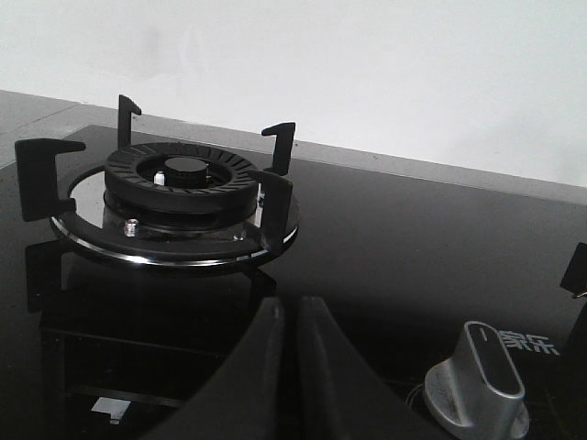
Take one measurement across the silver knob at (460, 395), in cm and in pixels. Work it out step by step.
Actual span ≈ 3.8 cm
Endpoints: (429, 411), (515, 370)
Span in the image = √((515 − 429)² + (411 − 370)²) = 95 px
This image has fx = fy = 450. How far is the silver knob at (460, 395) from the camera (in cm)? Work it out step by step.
Distance = focal length × actual span / span in the image = 450 × 3.8 / 95 = 18.0 cm
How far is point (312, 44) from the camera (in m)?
0.545
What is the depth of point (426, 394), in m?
0.189
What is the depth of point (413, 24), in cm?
53.4
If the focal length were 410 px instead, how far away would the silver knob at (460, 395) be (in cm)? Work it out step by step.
Distance = focal length × actual span / span in the image = 410 × 3.8 / 95 = 16.4 cm
